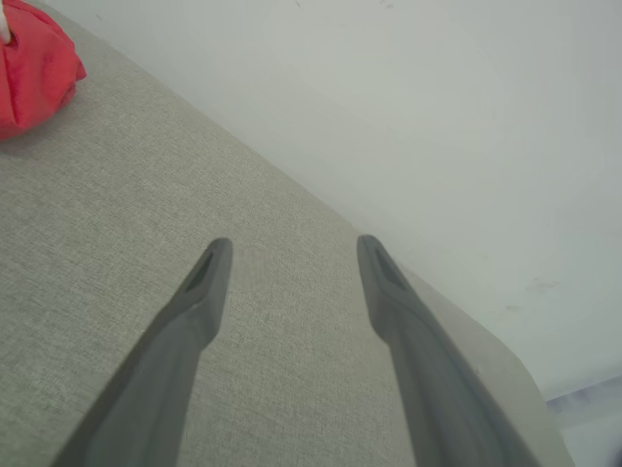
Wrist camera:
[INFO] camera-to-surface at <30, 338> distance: 0.151 meters
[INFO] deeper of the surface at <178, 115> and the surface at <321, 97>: the surface at <321, 97>
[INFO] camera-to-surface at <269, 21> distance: 0.510 meters
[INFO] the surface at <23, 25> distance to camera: 0.202 meters
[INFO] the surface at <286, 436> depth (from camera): 0.208 meters
